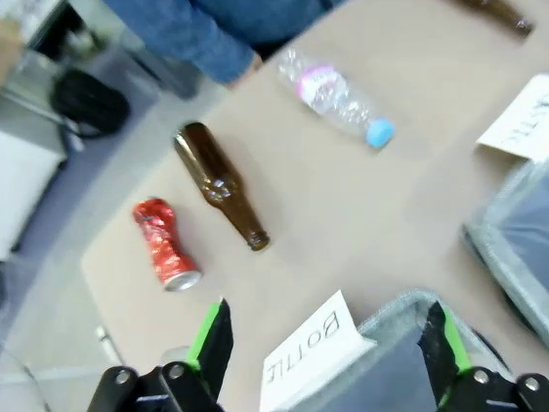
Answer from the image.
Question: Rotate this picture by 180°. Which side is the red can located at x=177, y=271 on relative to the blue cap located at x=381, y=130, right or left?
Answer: right

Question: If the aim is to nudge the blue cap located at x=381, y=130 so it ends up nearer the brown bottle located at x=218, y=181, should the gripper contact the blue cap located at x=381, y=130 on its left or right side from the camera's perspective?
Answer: right

